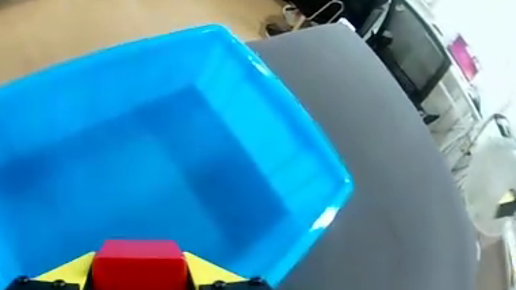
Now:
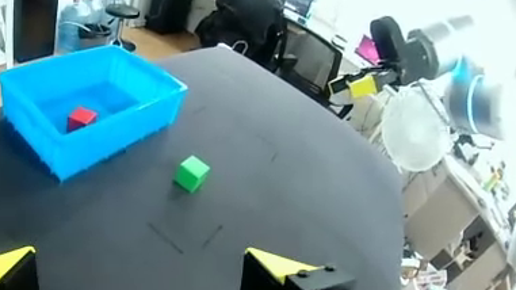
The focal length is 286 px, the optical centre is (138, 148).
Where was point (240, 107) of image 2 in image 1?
[376, 159]
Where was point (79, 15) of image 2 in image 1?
out of view
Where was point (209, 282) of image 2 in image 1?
out of view
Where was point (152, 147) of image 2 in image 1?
hidden
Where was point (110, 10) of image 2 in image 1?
out of view
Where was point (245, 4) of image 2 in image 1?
out of view
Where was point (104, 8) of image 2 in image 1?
out of view
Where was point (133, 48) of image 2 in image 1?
out of view
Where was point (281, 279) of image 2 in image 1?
on the gripper
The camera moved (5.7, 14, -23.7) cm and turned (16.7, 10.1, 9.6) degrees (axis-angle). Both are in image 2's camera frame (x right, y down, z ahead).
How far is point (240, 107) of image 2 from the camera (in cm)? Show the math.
Same point in image 1: (376, 159)
Lens distortion: too large to triangulate
Estimated depth ~ 56.1 cm
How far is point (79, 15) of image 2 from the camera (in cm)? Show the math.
Same point in image 1: out of view, so can't triangulate
Estimated depth ~ 201.1 cm
